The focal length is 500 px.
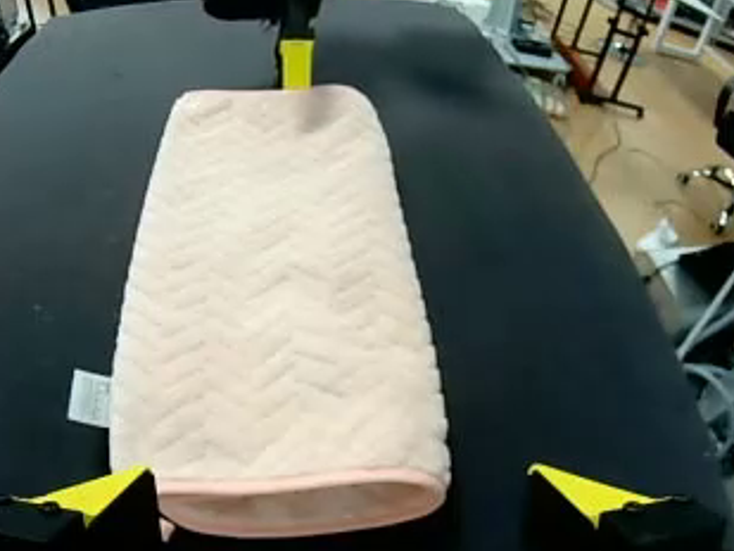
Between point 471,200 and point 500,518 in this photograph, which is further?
point 471,200

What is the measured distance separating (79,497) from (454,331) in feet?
0.908

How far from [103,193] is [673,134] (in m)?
2.502

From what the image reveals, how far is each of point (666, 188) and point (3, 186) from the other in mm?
2088

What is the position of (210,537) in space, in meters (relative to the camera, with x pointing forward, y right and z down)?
(0.227, -0.080, 0.137)

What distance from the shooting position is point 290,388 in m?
0.244

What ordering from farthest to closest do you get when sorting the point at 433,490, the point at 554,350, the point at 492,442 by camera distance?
the point at 554,350
the point at 492,442
the point at 433,490

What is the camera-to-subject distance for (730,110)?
1.453m

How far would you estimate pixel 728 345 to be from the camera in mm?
964

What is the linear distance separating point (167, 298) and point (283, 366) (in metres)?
0.082

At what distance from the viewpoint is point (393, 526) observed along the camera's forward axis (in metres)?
0.245

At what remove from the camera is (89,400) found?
0.783ft

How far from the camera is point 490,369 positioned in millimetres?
316

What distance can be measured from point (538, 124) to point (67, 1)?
2066mm

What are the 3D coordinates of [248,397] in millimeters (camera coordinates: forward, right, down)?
(237, -58, 60)

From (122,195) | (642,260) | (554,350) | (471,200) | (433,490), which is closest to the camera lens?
(433,490)

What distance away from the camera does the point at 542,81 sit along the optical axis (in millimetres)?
2100

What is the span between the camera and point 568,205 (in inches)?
17.15

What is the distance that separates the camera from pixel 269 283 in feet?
0.935

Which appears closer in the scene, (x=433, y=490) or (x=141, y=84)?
(x=433, y=490)

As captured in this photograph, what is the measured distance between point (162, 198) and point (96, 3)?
1.773 m

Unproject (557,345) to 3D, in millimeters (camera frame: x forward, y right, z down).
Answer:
(334, 134, 49)

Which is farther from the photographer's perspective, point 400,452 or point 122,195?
point 122,195
